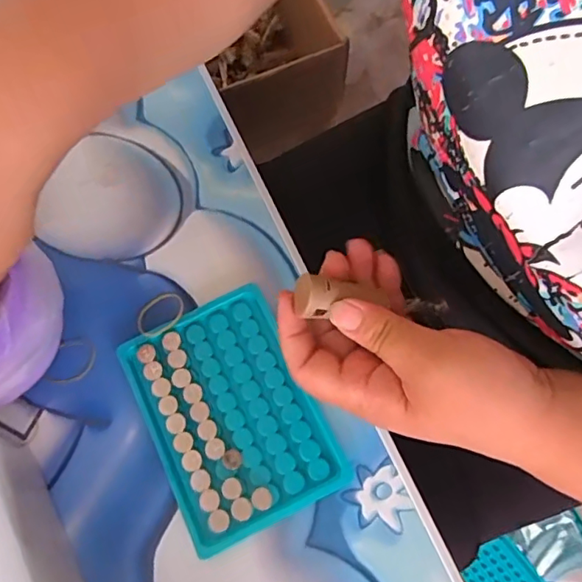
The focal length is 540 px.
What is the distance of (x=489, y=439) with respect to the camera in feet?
0.782

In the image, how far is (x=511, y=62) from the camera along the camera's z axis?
0.217 m

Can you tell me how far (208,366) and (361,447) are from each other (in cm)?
10.2

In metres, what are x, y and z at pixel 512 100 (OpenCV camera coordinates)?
(0.090, -0.078, 0.222)

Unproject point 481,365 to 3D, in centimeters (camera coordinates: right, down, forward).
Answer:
(8.3, 3.3, 23.7)

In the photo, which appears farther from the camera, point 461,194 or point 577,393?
point 461,194

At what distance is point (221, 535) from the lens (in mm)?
296

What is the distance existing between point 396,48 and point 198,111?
2.120 feet

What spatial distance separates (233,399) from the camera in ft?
1.056

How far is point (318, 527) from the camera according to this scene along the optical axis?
0.301 meters

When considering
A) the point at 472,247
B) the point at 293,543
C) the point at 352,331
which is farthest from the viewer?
the point at 472,247

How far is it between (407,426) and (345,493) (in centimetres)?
8.3

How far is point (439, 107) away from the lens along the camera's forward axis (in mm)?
252

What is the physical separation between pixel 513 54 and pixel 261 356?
0.204 metres

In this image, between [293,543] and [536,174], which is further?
[293,543]

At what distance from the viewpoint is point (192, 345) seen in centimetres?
33.3

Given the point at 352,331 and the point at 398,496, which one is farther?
the point at 398,496

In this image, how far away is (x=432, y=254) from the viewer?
1.428 feet

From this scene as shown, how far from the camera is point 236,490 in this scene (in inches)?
11.84

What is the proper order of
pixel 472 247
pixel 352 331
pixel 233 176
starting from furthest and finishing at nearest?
pixel 233 176, pixel 472 247, pixel 352 331

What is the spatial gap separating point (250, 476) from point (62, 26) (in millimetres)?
238

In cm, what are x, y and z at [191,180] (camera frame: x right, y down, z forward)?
(-6.9, -7.7, 37.7)

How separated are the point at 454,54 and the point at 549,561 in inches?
24.27
